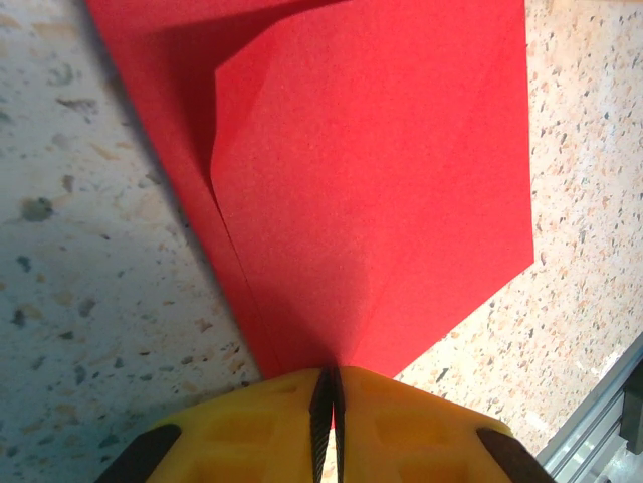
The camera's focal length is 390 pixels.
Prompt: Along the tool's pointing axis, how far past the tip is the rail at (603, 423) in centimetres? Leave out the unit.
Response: 8.9

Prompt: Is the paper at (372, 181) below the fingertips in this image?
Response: no

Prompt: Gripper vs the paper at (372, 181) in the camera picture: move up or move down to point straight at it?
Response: up

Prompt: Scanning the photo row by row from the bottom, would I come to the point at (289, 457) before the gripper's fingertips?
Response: yes

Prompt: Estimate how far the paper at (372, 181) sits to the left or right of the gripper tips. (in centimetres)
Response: right: 0.9

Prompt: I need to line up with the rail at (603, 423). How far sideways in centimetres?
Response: right: 16.2

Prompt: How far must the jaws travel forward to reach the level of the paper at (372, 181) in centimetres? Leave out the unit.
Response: 1.2

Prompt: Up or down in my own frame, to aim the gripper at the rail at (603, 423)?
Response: down

